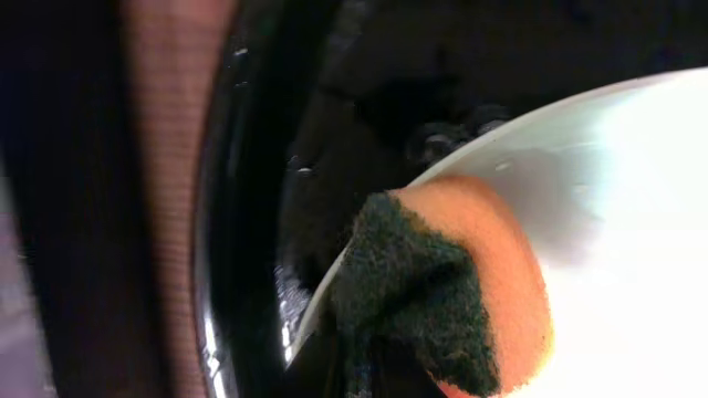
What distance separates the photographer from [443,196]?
0.084 meters

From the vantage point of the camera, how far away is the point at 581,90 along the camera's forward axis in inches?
3.35

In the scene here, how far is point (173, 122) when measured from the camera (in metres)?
0.096

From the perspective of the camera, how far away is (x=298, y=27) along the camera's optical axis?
3.43 inches

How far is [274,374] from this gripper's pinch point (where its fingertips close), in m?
0.032

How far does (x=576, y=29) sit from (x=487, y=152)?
0.034 m

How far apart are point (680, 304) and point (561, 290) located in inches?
1.22

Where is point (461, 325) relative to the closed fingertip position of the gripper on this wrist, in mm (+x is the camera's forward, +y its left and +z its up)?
(-17, -24, 6)

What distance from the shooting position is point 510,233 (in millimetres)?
90

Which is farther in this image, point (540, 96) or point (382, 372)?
point (540, 96)

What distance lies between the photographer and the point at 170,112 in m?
0.096

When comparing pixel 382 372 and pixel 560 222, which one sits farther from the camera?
pixel 560 222

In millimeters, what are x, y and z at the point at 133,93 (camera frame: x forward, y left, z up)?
(95, 60, 29)

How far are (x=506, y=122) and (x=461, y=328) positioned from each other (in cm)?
5.1

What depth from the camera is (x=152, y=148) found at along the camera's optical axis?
0.095 m

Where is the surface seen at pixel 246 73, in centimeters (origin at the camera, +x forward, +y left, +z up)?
(9.1, 2.8, 3.2)

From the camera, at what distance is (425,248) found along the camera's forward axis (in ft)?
0.260

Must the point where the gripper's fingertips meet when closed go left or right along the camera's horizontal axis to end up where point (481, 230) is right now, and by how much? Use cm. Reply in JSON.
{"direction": "right", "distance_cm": 3.0}

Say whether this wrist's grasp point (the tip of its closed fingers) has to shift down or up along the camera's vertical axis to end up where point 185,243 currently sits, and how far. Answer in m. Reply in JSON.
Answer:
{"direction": "up", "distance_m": 0.022}

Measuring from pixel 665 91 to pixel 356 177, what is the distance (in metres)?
0.074

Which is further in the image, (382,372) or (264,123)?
(264,123)

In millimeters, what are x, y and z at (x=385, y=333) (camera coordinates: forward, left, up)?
(75, -6, -28)

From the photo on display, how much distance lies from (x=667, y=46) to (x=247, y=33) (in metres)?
0.099

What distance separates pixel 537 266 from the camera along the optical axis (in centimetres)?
9.4

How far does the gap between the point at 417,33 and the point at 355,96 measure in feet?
0.069
